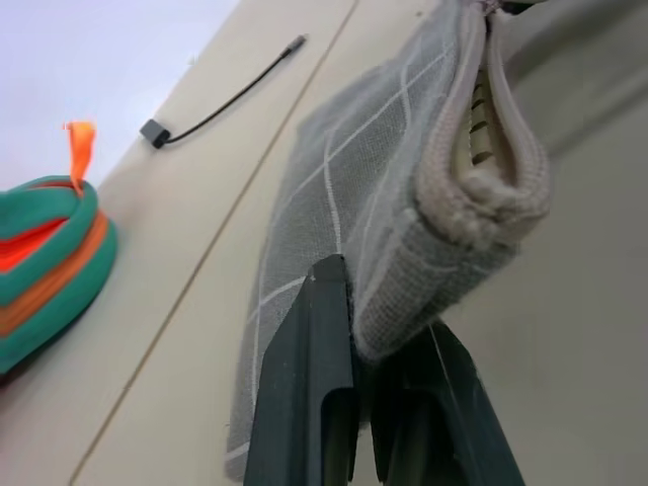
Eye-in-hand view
Input: Depth of point column 389, row 290 from the viewer (cm)? Round it. Number only.
Output: 6
Input: So how far away from us is point column 515, row 149 in this picture (cm)? Round it. Number only.
Output: 7
Input: Estimate the camera's range to point column 477, row 44. [cm] Round it. Number only.
Output: 9
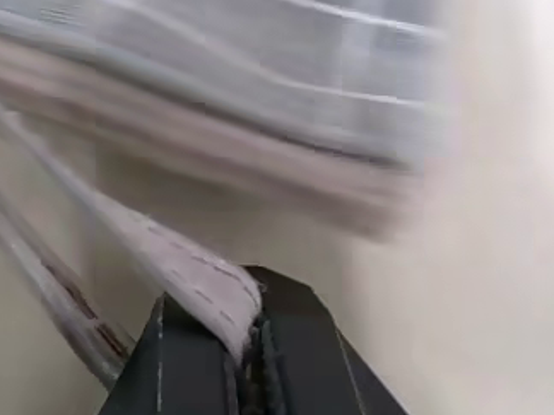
Input: Depth of point column 134, row 99 from the viewer (cm)? Round it. Number only.
Output: 10
Input: So how far away from us is point column 171, row 4 in this picture (cm)? Round it. Number only.
Output: 12
Input: Estimate the camera's range to point column 520, row 35. [cm] Round it. Number only.
Output: 17
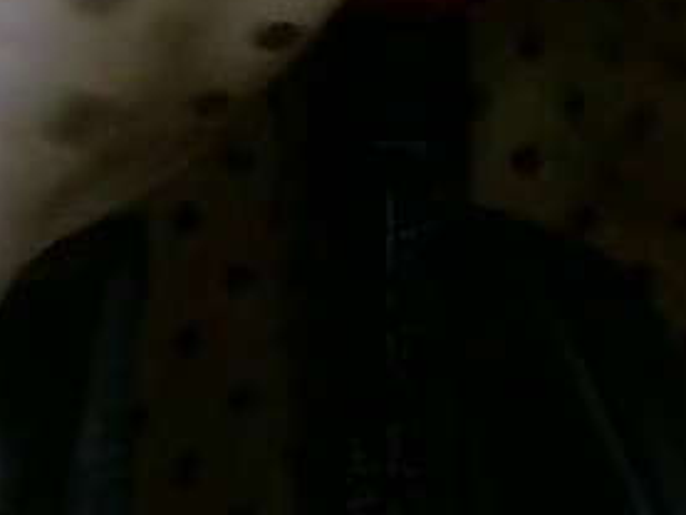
Input: Depth of point column 191, row 40 from the viewer (cm)? Round it. Number only.
Output: 7
Input: So how far away from us is point column 55, row 278 in this picture (cm)? Round it. Number only.
Output: 8
Input: Estimate the camera's range to point column 612, row 85. [cm] Round it. Number only.
Output: 11
